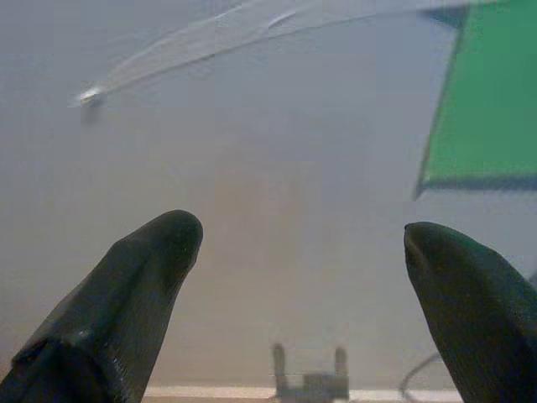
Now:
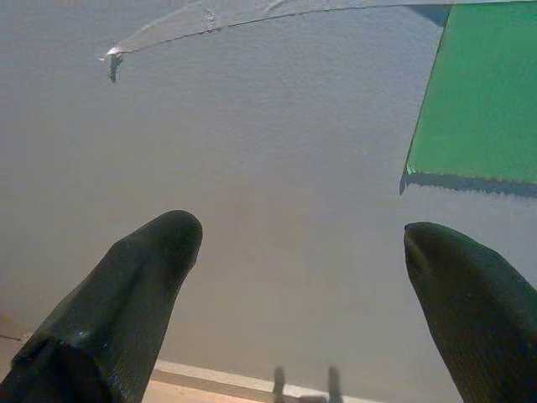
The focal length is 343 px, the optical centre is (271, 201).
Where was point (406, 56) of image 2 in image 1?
[421, 62]
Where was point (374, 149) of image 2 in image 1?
[389, 157]
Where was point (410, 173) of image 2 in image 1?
[426, 179]
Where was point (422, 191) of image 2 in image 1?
[438, 195]
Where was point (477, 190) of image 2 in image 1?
[494, 189]
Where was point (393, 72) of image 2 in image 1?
[408, 79]
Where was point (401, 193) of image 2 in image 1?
[417, 199]
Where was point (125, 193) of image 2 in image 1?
hidden
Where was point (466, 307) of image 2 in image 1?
on the gripper
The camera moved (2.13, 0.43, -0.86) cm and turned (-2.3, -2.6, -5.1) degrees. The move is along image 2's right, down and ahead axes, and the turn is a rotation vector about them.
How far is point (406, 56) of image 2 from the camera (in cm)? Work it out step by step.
In image 1: (421, 62)
Lens distortion: small
With the camera's turn undone = (421, 62) rotated by (2.3, 2.6, 5.1) degrees = (456, 58)
Parallax in x = 456 - 406 = 50 px
Pixels from centre = 456 - 271 = 185 px
Depth = (focal length × move right - pixels from centre × move ahead) / parallax = (343 × 2.13 - 185 × (-0.86)) / 50 = (730.59 - (-159.1)) / 50 = 889.69 / 50 = 17.8 cm
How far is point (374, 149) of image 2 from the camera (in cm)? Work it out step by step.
In image 1: (389, 157)
Lens distortion: small
With the camera's turn undone = (389, 157) rotated by (2.3, 2.6, 5.1) degrees = (412, 154)
Parallax in x = 412 - 374 = 38 px
Pixels from centre = 412 - 271 = 141 px
Depth = (focal length × move right - pixels from centre × move ahead) / parallax = (343 × 2.13 - 141 × (-0.86)) / 38 = (730.59 - (-121.26)) / 38 = 851.85 / 38 = 22.4 cm
